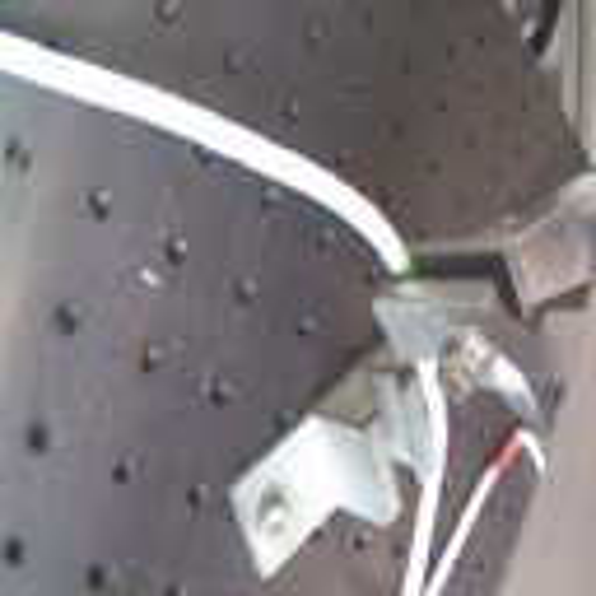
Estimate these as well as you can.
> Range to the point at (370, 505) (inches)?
6.0 in
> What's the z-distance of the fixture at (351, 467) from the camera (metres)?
0.155 m
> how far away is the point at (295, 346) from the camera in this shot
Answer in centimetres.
16.2 cm
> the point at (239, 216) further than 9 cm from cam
yes
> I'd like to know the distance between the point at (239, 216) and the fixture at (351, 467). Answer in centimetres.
7.0 cm
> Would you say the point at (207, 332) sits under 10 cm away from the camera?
no
